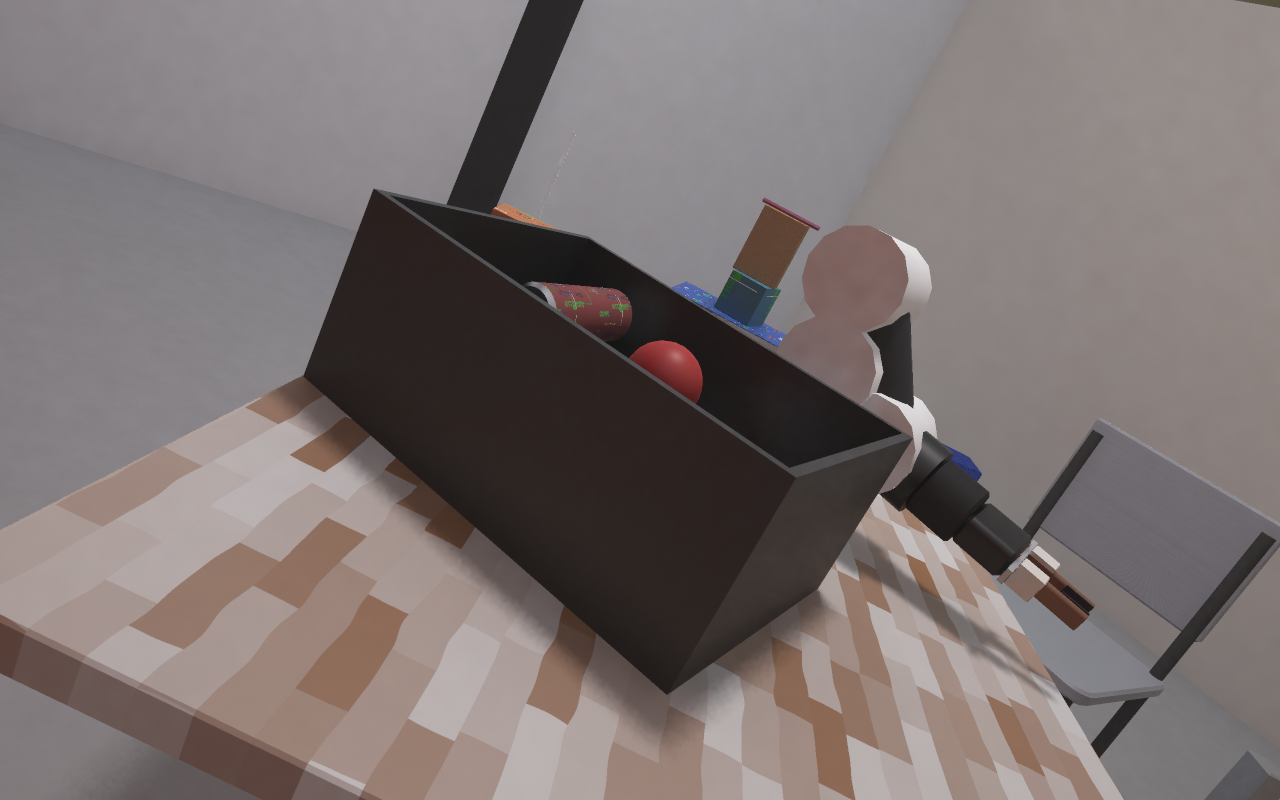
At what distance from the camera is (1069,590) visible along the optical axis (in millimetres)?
850

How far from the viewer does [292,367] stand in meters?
2.290

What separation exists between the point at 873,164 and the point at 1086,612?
4.581m

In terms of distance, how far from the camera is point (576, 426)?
0.582m

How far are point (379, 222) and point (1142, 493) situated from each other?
1781 mm

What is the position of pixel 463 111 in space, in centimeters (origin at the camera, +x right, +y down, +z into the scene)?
(-75.2, -122.8, 367.0)

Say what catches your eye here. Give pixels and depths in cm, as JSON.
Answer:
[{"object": "box", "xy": [746, 299], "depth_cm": 110.8}]

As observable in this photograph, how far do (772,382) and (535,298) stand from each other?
30.3 centimetres

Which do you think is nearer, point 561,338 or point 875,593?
point 561,338

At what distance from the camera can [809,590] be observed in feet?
2.559

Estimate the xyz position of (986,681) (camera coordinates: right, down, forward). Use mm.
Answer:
(322, 262, 801)

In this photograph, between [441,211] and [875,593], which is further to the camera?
[875,593]

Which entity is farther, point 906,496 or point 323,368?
point 906,496

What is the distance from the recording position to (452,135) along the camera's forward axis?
3.699m

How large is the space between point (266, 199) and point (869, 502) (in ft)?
10.830

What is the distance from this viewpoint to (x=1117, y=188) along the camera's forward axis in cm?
396.9

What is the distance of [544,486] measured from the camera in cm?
59.8

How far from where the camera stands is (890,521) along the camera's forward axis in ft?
3.631
